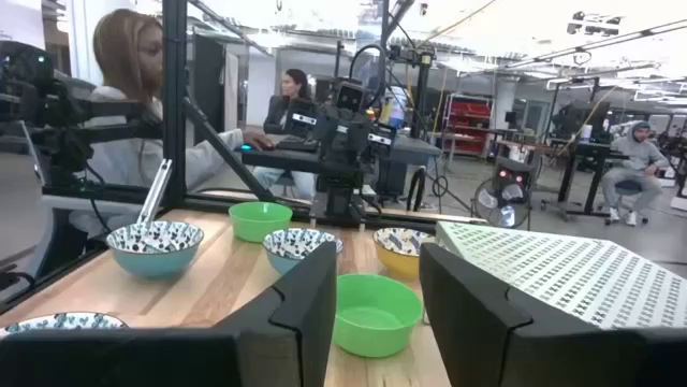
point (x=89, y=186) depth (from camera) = 773 mm
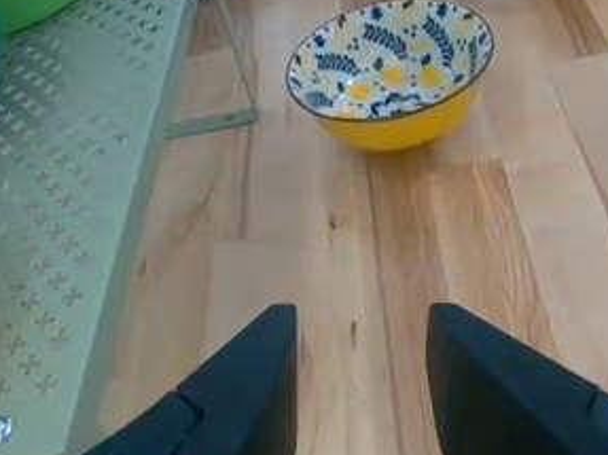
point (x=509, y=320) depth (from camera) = 329 mm
